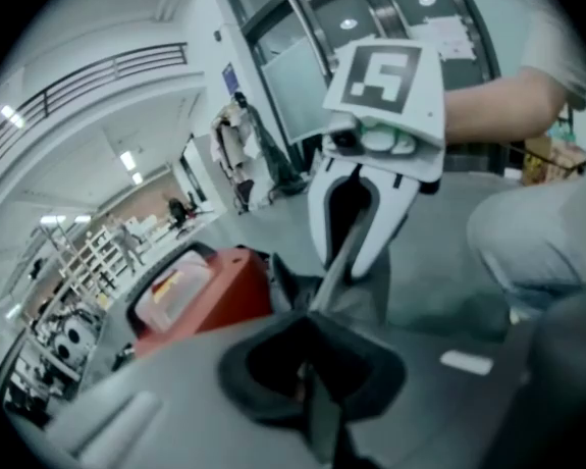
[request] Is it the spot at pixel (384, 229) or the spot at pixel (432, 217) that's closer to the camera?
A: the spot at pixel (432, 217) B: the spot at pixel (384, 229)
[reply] B: the spot at pixel (384, 229)
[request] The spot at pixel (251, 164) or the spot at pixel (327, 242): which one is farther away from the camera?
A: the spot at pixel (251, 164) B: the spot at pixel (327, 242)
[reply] A: the spot at pixel (251, 164)
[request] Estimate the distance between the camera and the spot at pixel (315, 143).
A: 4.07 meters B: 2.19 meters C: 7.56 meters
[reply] B: 2.19 meters
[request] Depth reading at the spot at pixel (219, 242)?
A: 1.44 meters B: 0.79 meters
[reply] A: 1.44 meters
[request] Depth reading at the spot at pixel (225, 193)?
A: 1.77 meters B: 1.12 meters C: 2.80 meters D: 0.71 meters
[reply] C: 2.80 meters
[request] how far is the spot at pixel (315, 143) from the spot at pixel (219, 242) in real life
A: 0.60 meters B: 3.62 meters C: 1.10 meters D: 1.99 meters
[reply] D: 1.99 meters
